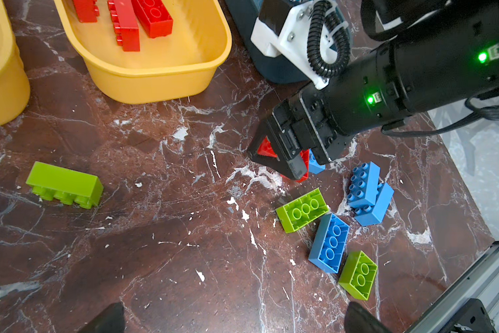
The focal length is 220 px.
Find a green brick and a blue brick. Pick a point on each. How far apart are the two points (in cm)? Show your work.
Green brick: pixel (357, 277), depth: about 28.4 cm
Blue brick: pixel (328, 246), depth: about 28.5 cm
Gap in the image plane: about 5.2 cm
Depth gap = 28.5 - 28.4 = 0.1 cm
Total distance = sqrt(gap in the image plane^2 + depth gap^2) = sqrt(5.2^2 + 0.1^2) = 5.2 cm
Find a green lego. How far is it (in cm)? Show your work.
Location: (55, 182)
Opposite edges: (60, 200), (68, 169)
Size in pixels = sqrt((68 - 60)^2 + (200 - 169)^2) = 32 px
Actual size: about 2.6 cm
Distance from the camera = focal length * actual size / size in pixels = 220 * 2.6 / 32 = 17.9 cm
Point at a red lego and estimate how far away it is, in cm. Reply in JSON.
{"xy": [156, 21], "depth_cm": 28.1}
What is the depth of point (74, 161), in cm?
22.7
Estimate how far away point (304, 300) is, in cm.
27.4
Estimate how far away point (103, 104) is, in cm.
25.2
